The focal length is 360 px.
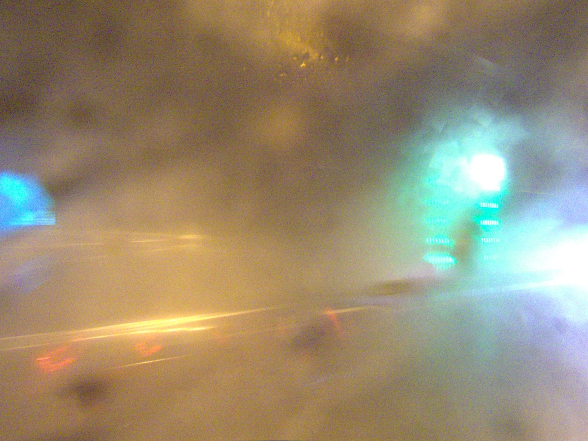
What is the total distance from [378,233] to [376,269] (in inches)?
32.4

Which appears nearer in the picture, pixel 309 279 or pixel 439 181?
pixel 309 279

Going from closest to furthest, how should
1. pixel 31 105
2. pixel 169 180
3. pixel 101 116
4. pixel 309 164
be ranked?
pixel 31 105 < pixel 101 116 < pixel 169 180 < pixel 309 164

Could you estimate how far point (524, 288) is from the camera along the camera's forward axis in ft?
29.3

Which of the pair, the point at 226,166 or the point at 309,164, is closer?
the point at 226,166

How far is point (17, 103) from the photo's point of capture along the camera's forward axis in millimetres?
4919

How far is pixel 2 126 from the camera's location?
482cm

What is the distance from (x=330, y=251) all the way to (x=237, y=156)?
9.28 feet

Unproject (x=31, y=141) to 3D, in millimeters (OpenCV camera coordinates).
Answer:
(-3752, -1089, 5032)

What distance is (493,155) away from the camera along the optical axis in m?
10.4

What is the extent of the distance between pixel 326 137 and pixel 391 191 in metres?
2.32

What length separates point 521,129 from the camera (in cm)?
1135

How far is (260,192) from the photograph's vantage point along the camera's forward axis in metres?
7.10

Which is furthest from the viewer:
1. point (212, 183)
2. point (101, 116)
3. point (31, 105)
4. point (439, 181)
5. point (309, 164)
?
point (439, 181)

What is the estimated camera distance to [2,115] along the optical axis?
482 centimetres

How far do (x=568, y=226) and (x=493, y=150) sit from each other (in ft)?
19.8

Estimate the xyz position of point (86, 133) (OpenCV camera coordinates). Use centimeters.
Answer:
(-317, -128, 541)

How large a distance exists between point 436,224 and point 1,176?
1010 centimetres

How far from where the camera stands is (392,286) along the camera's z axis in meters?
8.23

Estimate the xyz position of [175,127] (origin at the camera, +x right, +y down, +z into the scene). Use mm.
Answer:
(-1999, -1504, 6048)

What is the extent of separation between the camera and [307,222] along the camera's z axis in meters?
7.66

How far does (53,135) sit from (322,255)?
5296 millimetres

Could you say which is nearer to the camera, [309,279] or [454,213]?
[309,279]
